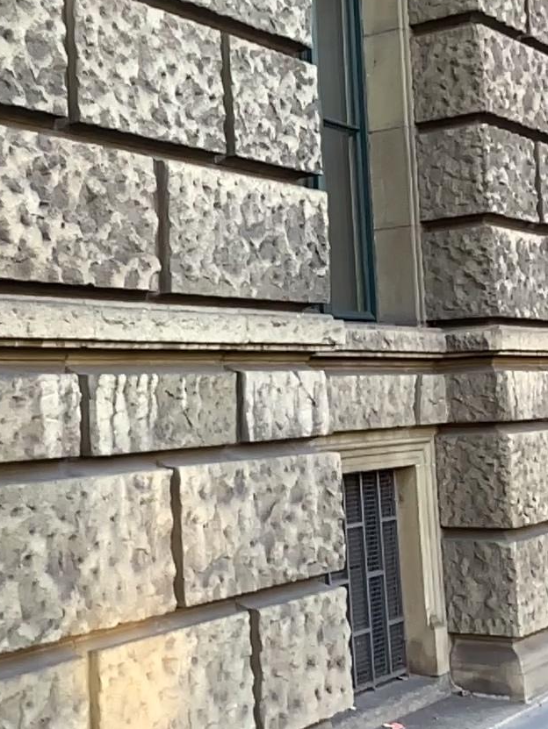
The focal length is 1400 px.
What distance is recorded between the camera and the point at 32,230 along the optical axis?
13.1 feet

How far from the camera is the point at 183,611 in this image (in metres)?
4.55

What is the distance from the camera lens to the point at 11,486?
12.8ft

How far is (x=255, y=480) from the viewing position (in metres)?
4.98

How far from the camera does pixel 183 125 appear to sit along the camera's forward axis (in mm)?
4668

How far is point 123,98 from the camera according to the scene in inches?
173

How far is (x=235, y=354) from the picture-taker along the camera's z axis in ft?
16.1
